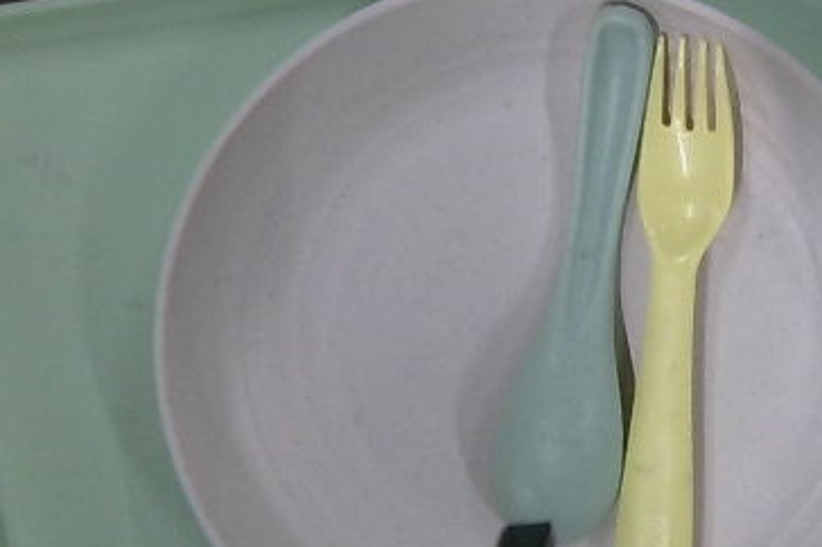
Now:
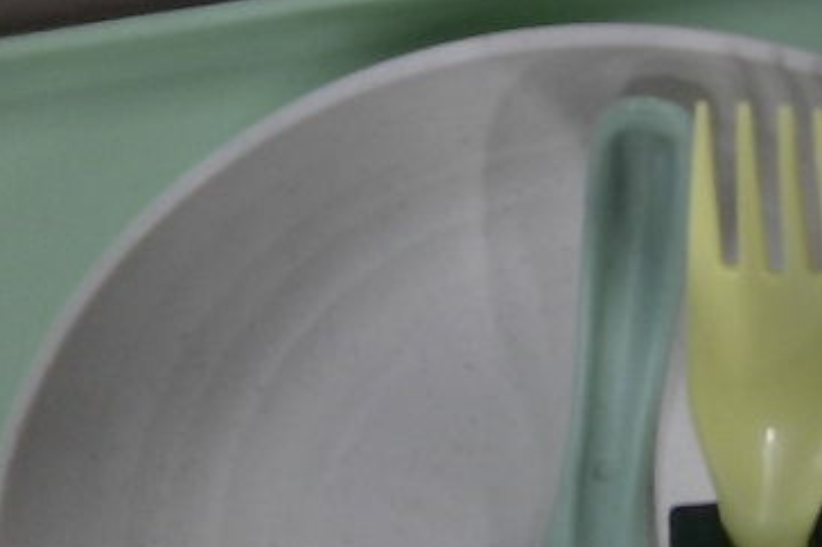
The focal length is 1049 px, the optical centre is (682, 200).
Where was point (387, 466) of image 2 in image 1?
[441, 252]
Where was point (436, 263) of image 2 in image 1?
[475, 120]
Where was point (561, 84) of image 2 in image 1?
[552, 2]
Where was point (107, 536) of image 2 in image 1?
[265, 290]
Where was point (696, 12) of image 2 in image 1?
out of view
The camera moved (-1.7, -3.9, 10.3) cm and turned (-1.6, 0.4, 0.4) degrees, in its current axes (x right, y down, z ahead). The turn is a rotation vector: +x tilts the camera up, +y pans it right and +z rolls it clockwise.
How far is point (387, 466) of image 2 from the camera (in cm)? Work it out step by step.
In image 1: (441, 252)
Lens distortion: small
Without the rotation = (441, 252) rotated by (1.6, -0.4, -0.4) degrees = (434, 224)
Shift in y = 224 - 466 = -242 px
Pixels from centre = 224 - 200 = 24 px
Depth = (focal length * move down - pixels from centre * move ahead) / shift = (1049 * (-3.9) - 24 * 10.3) / (-242) = (-4091.1 - 247.2) / (-242) = -4338.3 / (-242) = 17.9 cm
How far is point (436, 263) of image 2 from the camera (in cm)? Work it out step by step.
In image 1: (475, 120)
Lens distortion: small
Without the rotation = (475, 120) rotated by (1.6, -0.4, -0.4) degrees = (466, 92)
Shift in y = 92 - 263 = -171 px
Pixels from centre = 92 - 200 = -108 px
Depth = (focal length * move down - pixels from centre * move ahead) / shift = (1049 * (-3.9) - (-108) * 10.3) / (-171) = (-4091.1 - (-1112.4)) / (-171) = -2978.7 / (-171) = 17.4 cm
